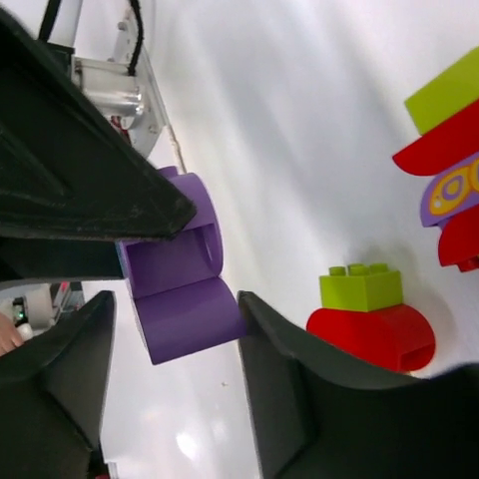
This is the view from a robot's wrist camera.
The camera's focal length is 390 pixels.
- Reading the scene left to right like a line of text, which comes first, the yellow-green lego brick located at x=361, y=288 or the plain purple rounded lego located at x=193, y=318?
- The plain purple rounded lego
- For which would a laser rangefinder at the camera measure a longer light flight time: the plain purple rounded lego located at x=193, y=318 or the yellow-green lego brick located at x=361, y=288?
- The yellow-green lego brick
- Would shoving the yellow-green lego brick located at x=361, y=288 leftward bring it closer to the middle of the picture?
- Yes
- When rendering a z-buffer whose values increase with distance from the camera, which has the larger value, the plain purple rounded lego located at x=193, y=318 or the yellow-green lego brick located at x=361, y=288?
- The yellow-green lego brick
